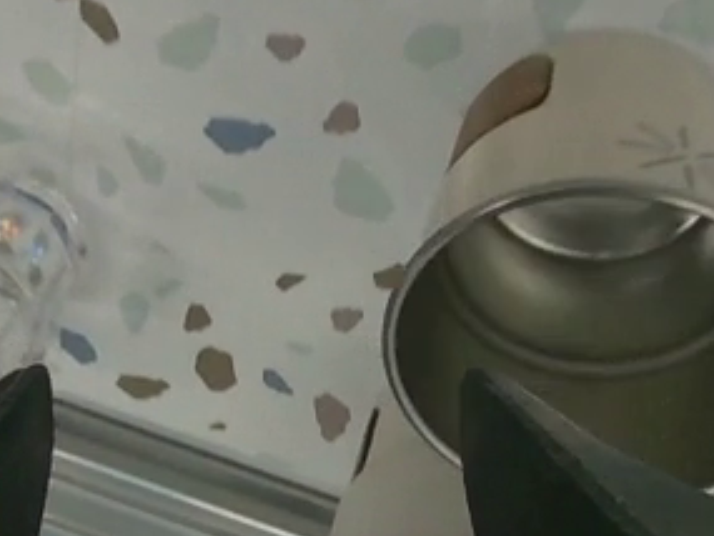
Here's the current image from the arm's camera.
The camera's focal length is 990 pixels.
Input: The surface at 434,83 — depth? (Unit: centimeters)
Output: Estimated at 25.1 cm.
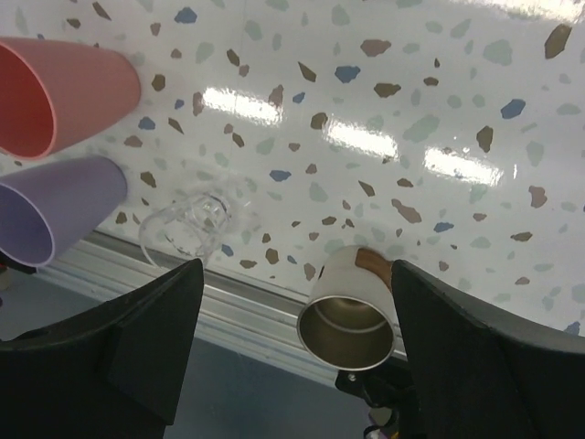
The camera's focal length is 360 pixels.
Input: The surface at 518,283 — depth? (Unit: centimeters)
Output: Estimated at 31.3 cm.
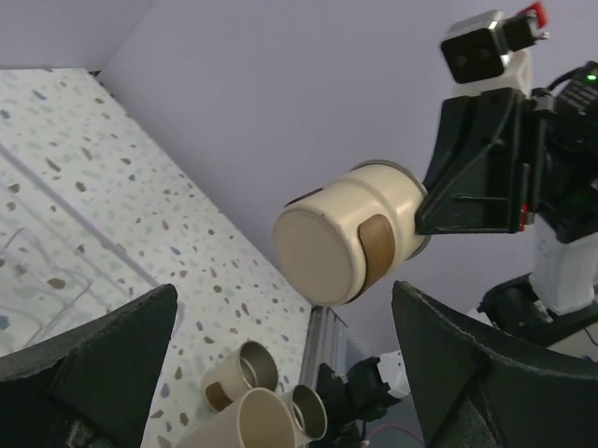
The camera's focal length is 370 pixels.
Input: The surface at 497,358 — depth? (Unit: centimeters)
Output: Estimated at 7.3 cm.
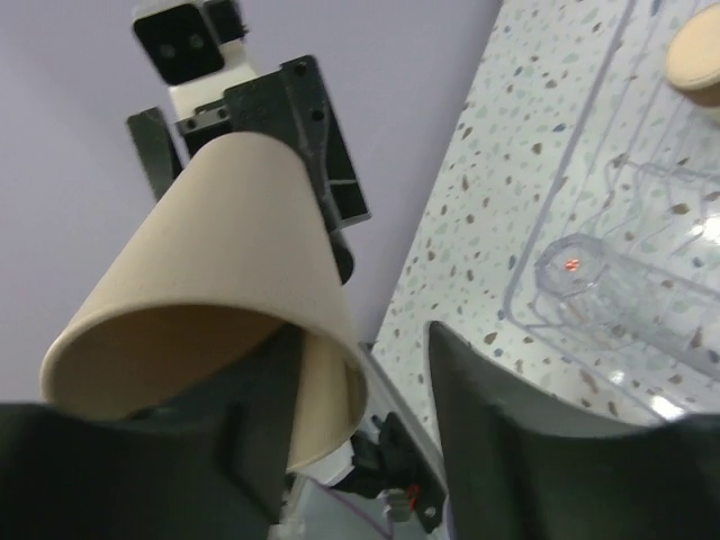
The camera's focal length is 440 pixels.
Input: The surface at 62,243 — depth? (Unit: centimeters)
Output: Estimated at 65.7 cm.
